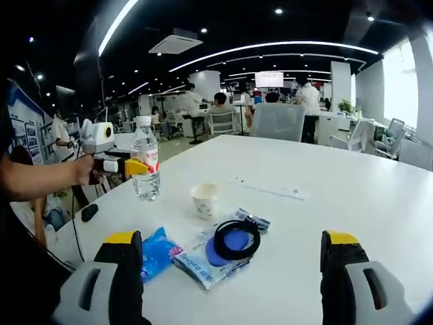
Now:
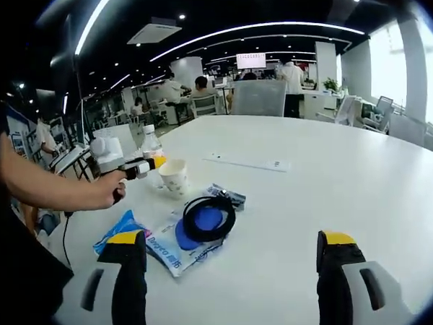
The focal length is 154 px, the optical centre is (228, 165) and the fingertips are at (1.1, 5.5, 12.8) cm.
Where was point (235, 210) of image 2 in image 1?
[260, 233]
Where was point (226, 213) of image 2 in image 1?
[252, 235]
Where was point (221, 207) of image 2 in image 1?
[247, 230]
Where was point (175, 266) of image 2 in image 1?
[207, 280]
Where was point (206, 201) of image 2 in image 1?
[234, 223]
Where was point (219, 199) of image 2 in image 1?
[246, 223]
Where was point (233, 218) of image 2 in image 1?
[258, 240]
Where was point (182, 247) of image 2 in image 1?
[212, 263]
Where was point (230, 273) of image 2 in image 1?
[255, 287]
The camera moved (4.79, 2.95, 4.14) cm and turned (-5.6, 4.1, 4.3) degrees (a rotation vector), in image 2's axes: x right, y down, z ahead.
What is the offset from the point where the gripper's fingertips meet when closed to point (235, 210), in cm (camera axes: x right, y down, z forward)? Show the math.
Same point in image 1: (260, 233)
Lens distortion: too large to triangulate
Depth ≈ 32.1 cm
Right of the camera ≈ 1.4 cm
Down from the camera ≈ 9.6 cm
Offset = (right, down, depth) - fingertips = (1.4, 9.6, 32.1) - (1.1, 5.5, 12.8) = (0.3, 4.1, 19.3) cm
Between the fingers? no
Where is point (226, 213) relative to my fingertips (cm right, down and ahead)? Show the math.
Same point in image 1: (252, 235)
Lens distortion: too large to triangulate
Depth ≈ 30.6 cm
Right of the camera ≈ -0.4 cm
Down from the camera ≈ 9.8 cm
Offset = (right, down, depth) - fingertips = (-0.4, 9.8, 30.6) - (1.1, 5.5, 12.8) = (-1.5, 4.3, 17.8) cm
Between the fingers? no
